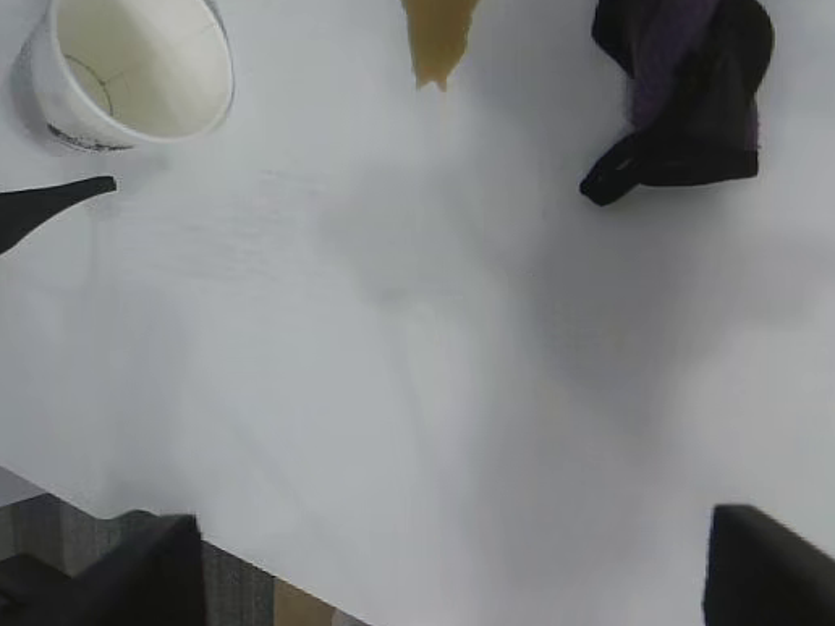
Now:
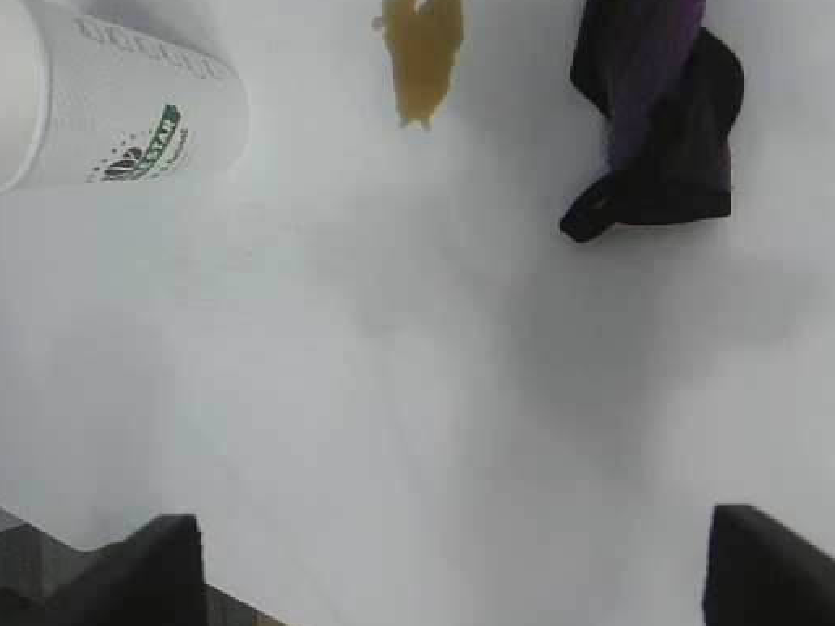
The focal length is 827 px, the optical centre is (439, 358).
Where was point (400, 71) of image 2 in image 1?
[416, 31]
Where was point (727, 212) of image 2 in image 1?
[753, 173]
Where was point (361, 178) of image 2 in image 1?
[376, 142]
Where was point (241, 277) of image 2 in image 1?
[256, 244]
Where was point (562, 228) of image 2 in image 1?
[582, 191]
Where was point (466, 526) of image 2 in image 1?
[483, 494]
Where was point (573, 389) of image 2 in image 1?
[592, 356]
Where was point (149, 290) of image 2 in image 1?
[163, 258]
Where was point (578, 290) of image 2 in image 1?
[598, 255]
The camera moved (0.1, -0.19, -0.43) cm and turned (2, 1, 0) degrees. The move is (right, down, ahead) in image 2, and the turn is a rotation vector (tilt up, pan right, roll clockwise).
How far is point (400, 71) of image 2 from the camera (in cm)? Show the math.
Match in image 1: (416, 31)
Lens distortion: small
Without the rotation = (416, 31) rotated by (-2, -1, 0) degrees = (402, 64)
Parallax in y = 64 - 71 = -7 px, too small to triangulate
Estimated depth ≈ 35.5 cm
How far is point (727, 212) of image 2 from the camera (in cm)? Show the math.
Match in image 1: (753, 173)
Lens distortion: small
Without the rotation = (753, 173) rotated by (-2, -1, 0) degrees = (734, 204)
Parallax in y = 204 - 212 = -8 px, too small to triangulate
Estimated depth ≈ 28.1 cm
